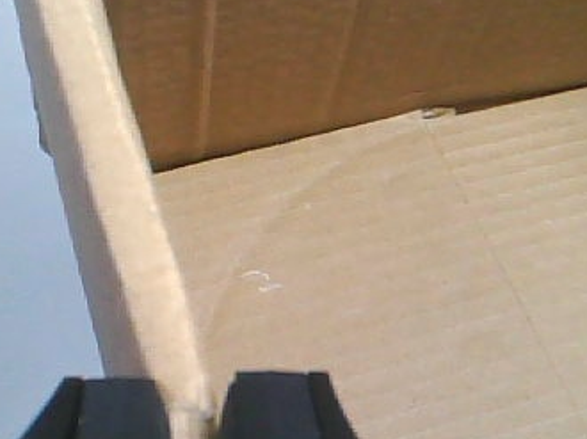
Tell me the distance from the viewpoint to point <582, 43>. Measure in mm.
The camera is 367 mm from point <582, 43>.
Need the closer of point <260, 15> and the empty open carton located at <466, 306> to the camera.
That would be point <260, 15>.
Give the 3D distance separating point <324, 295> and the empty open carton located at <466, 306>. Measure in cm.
It's about 5.2 cm.
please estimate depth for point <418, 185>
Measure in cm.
The camera is 36.5 cm from point <418, 185>.
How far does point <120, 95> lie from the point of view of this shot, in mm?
Point <120, 95> sits about 138 mm away.
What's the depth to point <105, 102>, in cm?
I'd estimate 13.6 cm.
